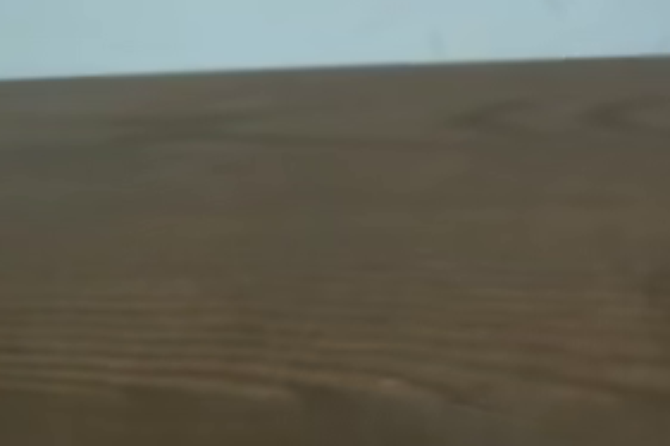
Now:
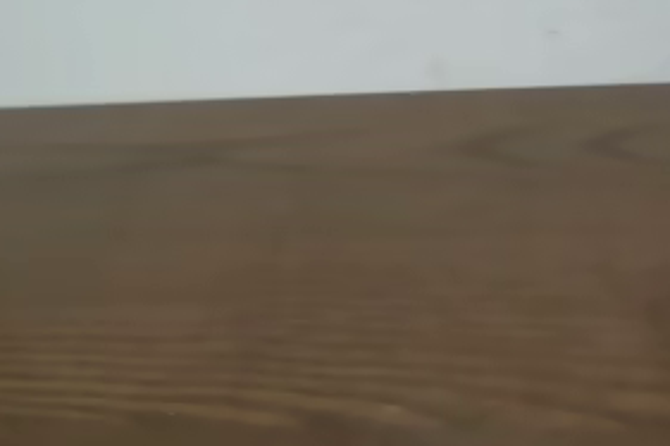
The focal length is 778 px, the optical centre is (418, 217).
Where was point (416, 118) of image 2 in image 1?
[413, 90]
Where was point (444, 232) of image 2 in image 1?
[442, 205]
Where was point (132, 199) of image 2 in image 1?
[126, 172]
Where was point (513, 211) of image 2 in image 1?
[512, 183]
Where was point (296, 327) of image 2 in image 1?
[293, 301]
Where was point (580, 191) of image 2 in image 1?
[580, 164]
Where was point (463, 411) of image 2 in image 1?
[462, 385]
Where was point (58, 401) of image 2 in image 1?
[52, 376]
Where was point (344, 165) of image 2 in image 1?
[341, 138]
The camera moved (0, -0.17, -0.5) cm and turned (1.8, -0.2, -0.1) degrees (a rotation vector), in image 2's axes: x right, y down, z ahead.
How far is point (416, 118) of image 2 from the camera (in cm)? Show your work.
Same point in image 1: (413, 90)
Lens distortion: small
With the camera's turn undone = (413, 90) rotated by (-1.8, 0.2, 0.1) degrees = (416, 115)
Disparity in y = 115 − 118 = -3 px, too small to triangulate
Depth ≈ 57.3 cm
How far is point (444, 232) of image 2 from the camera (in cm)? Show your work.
Same point in image 1: (442, 205)
Lens distortion: small
With the camera's turn undone = (442, 205) rotated by (-1.8, 0.2, 0.1) degrees = (445, 229)
Disparity in y = 229 − 232 = -3 px, too small to triangulate
Depth ≈ 44.2 cm
